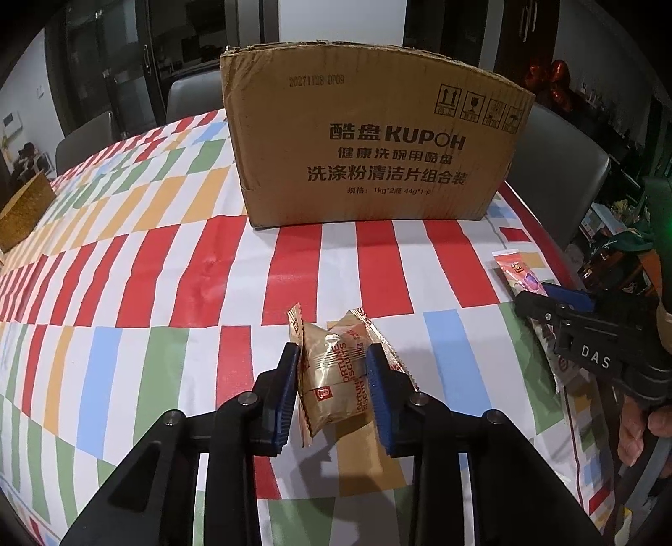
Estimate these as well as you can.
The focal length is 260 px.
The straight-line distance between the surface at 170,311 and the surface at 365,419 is 0.158 metres.
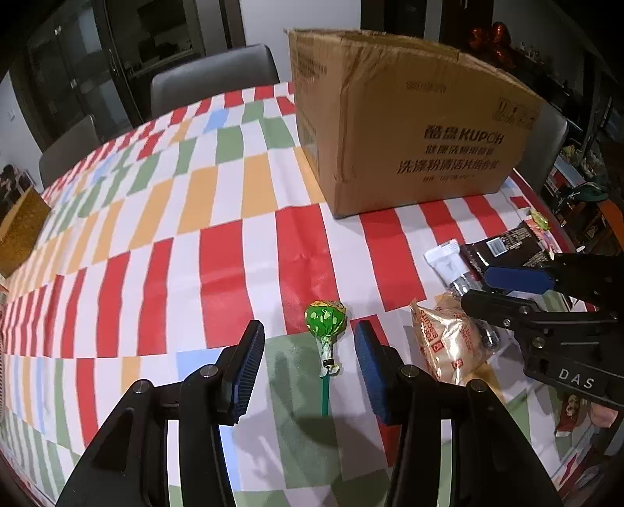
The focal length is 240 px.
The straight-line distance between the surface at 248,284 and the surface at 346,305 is 0.077 metres.
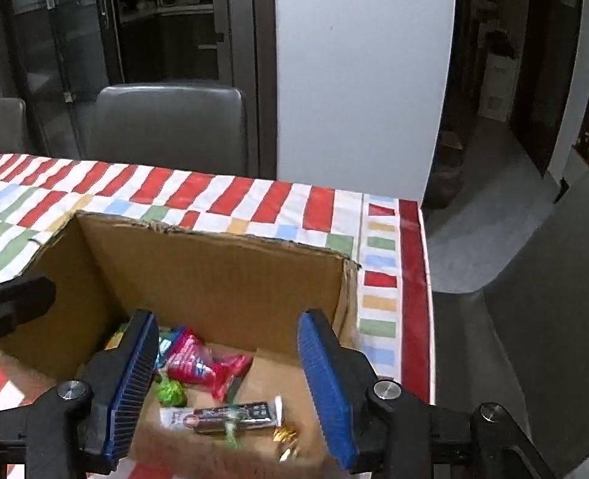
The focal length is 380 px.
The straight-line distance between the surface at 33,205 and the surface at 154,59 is 3.198 metres.
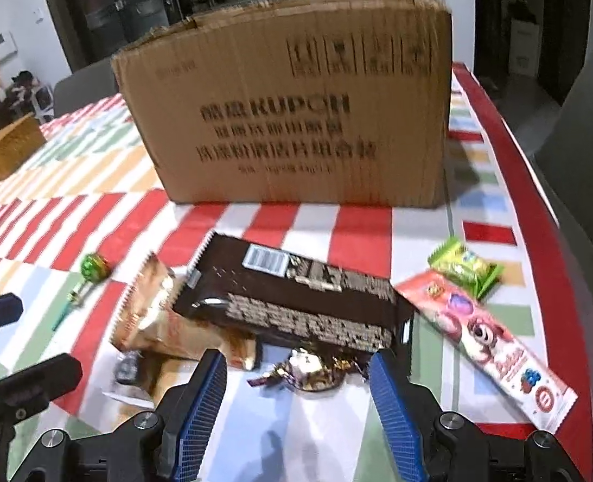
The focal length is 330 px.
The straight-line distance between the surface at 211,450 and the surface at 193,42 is 0.236 metres.
